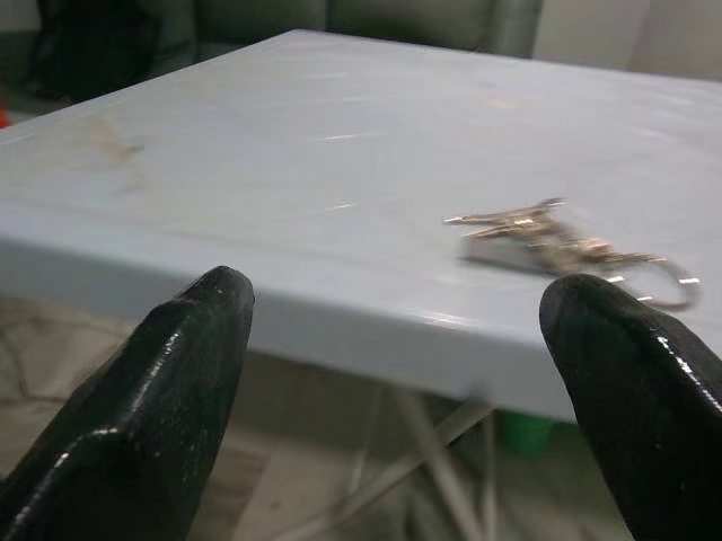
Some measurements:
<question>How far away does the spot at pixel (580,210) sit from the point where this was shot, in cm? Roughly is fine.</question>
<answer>About 28 cm.</answer>
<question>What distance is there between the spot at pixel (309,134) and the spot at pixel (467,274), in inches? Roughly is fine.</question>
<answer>Approximately 8 in.</answer>
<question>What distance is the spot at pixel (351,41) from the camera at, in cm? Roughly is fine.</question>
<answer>It's roughly 81 cm from the lens.</answer>
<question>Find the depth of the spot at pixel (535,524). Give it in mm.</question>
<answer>819 mm or so.</answer>
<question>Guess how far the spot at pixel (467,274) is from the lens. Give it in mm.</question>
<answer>Depth: 216 mm.</answer>
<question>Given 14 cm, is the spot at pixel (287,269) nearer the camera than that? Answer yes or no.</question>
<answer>no</answer>
